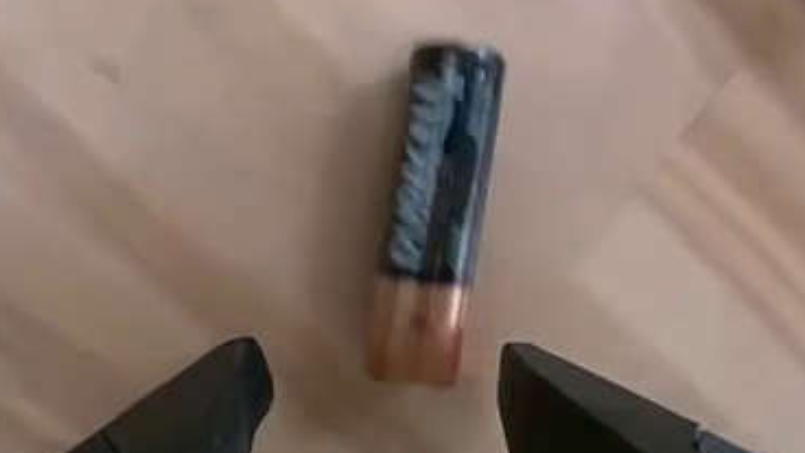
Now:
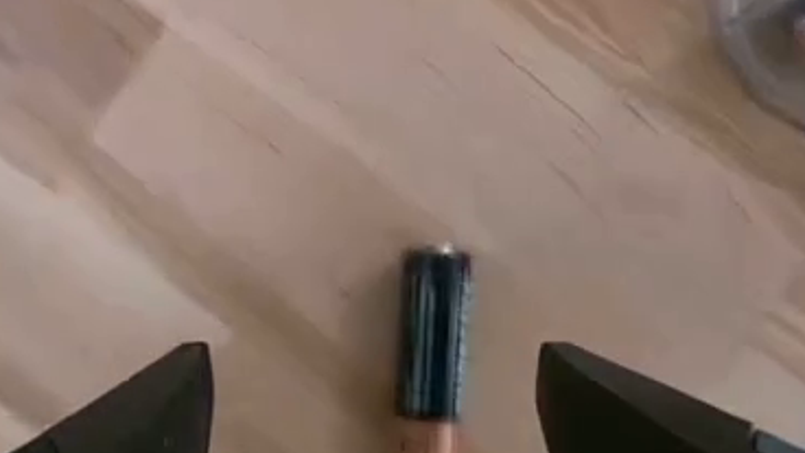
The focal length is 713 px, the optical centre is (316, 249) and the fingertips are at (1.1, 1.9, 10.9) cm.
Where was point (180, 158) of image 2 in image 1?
out of view
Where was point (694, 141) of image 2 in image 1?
out of view
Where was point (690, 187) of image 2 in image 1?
out of view
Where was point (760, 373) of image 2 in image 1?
[645, 237]
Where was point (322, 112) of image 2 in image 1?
out of view
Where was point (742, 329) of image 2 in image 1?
[632, 177]
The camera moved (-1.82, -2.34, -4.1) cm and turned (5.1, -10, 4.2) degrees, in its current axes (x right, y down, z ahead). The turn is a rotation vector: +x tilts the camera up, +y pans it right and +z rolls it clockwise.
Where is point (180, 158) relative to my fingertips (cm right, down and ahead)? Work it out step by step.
In image 1: out of view, so can't triangulate
Estimated depth ≈ 15.2 cm
Right of the camera = (x − centre x) × depth ÷ focal length = (180 − 316) × 15.2 ÷ 713 = -2.9 cm
Down from the camera = (y − centre y) × depth ÷ focal length = (158 − 249) × 15.2 ÷ 713 = -1.9 cm
From the fingertips = (right, down, depth) − fingertips = (-2.9, -1.9, 15.2) − (1.1, 1.9, 10.9) = (-4.0, -3.8, 4.3) cm
Between the fingers? no
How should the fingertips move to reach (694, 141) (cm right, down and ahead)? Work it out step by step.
In image 1: out of view, so can't triangulate
Estimated depth ≈ 14.8 cm
Right of the camera = (x − centre x) × depth ÷ focal length = (694 − 316) × 14.8 ÷ 713 = 7.8 cm
Down from the camera = (y − centre y) × depth ÷ focal length = (141 − 249) × 14.8 ÷ 713 = -2.2 cm
From the fingertips = (right, down, depth) − fingertips = (7.8, -2.2, 14.8) − (1.1, 1.9, 10.9) = (6.7, -4.1, 3.9) cm
Between the fingers? no
